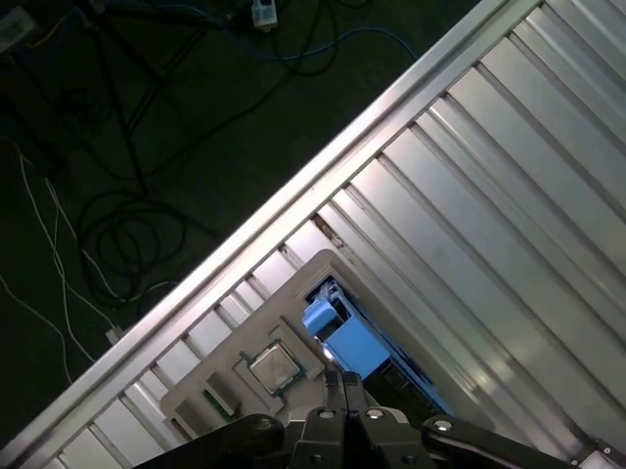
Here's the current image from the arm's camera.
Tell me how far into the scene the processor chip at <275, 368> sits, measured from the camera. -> About 12.8 inches.
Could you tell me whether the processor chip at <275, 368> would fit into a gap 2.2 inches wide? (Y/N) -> Y
